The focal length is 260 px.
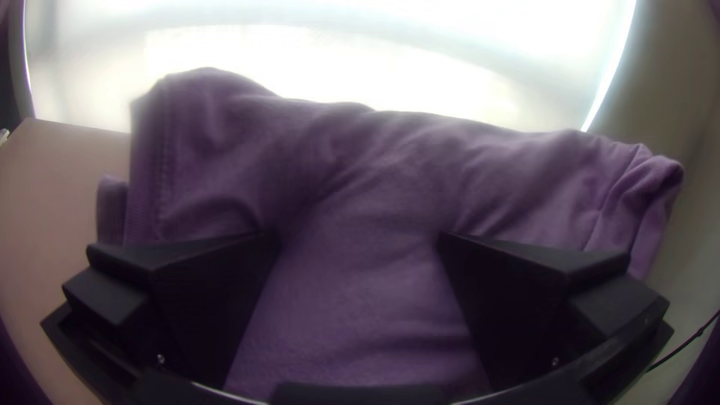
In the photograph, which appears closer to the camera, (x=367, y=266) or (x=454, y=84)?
(x=367, y=266)

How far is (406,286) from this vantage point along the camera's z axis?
0.09m

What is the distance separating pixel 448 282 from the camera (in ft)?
0.28

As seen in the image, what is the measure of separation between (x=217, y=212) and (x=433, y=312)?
3.43 inches

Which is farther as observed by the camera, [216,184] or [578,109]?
[578,109]

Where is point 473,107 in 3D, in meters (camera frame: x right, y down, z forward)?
(0.192, -0.110, 0.401)

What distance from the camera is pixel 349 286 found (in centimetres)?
8.5

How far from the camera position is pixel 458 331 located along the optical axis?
74 millimetres

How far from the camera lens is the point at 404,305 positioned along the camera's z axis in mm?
80

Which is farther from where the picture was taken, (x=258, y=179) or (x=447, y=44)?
(x=447, y=44)

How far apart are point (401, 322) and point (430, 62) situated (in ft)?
1.25

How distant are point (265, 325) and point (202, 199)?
0.172 feet

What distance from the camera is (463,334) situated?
73 mm

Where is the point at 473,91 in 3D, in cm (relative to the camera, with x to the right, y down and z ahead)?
(19.0, -13.6, 39.0)

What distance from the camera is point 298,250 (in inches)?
3.73

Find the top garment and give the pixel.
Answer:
[374, 172]

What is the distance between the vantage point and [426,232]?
9.7 centimetres
